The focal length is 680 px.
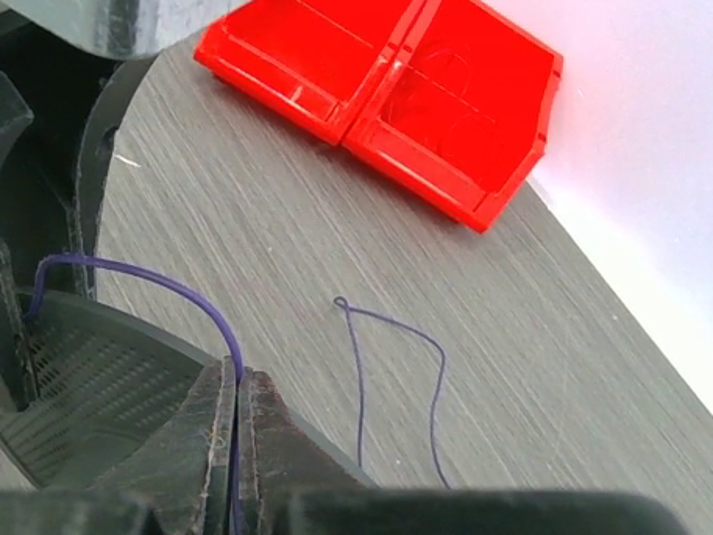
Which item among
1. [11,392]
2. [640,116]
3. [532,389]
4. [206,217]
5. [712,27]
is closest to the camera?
[11,392]

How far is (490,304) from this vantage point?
0.500 metres

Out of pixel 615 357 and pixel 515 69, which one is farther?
pixel 515 69

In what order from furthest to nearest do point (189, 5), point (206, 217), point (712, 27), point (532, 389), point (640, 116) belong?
point (640, 116)
point (712, 27)
point (532, 389)
point (206, 217)
point (189, 5)

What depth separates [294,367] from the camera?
15.63 inches

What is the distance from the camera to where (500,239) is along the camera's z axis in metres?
0.546

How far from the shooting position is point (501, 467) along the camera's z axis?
42.5 centimetres

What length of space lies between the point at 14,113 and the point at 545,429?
16.37 inches

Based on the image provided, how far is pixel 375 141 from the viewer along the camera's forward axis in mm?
481

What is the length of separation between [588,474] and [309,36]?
40.1 cm

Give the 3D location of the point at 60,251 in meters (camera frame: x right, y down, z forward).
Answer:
(-0.079, -0.004, 0.170)

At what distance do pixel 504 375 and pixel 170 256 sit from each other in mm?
235

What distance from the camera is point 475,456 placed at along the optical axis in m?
0.420

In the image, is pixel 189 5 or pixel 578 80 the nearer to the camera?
pixel 189 5

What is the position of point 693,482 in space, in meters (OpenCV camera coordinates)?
(0.227, 0.148, 0.492)

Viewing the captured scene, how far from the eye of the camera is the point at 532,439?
0.449m

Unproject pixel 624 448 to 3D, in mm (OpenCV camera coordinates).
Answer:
(178, 123, 480)

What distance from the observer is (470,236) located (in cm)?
53.2

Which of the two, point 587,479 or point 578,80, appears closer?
point 587,479

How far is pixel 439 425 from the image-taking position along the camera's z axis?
1.381ft

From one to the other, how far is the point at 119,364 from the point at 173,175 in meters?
0.286

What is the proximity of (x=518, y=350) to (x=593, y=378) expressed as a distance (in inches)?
2.42
